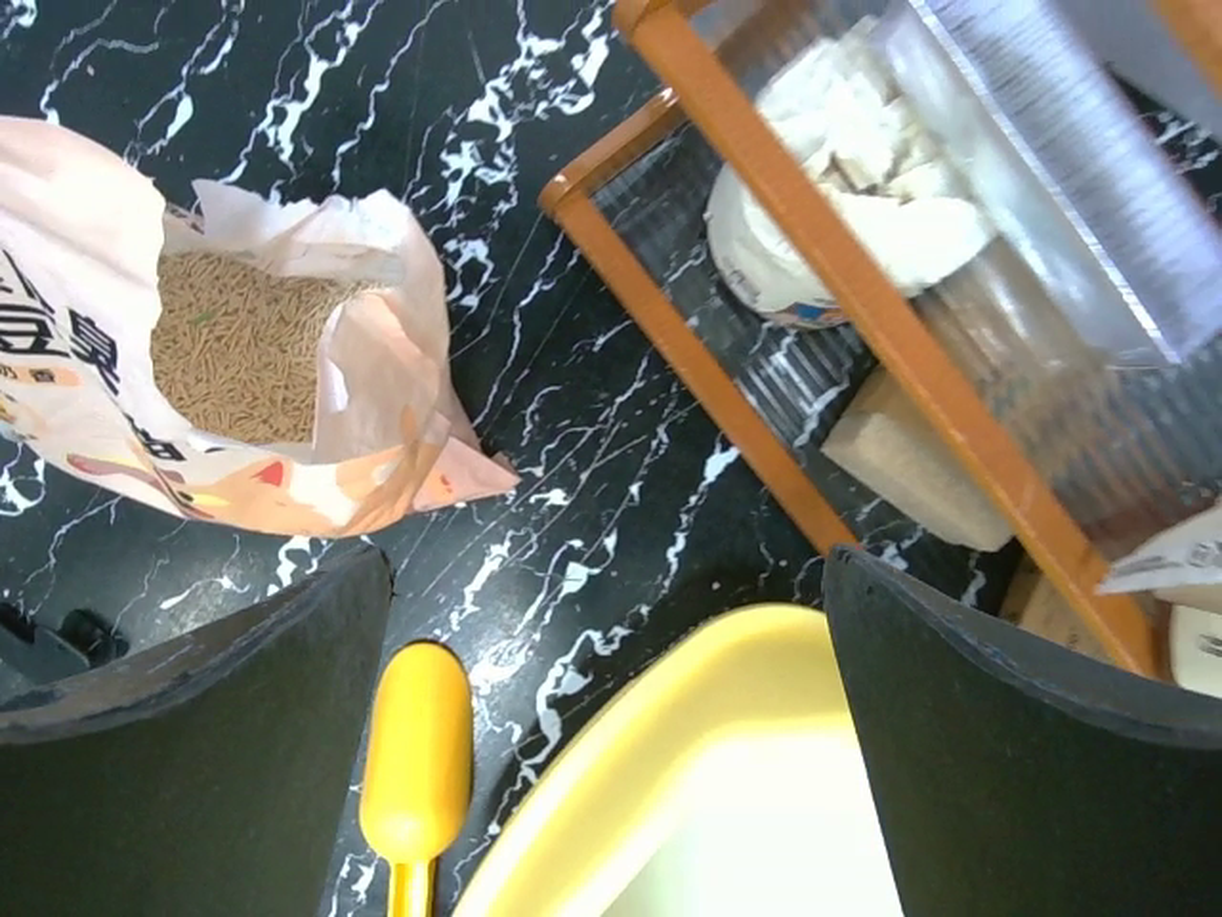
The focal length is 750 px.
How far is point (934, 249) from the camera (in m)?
0.310
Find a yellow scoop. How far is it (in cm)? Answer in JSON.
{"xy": [417, 765], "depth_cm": 40.5}
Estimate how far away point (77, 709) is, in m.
0.071
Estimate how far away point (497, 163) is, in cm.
44.0
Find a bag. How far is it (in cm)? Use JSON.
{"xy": [340, 373], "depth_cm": 22.8}
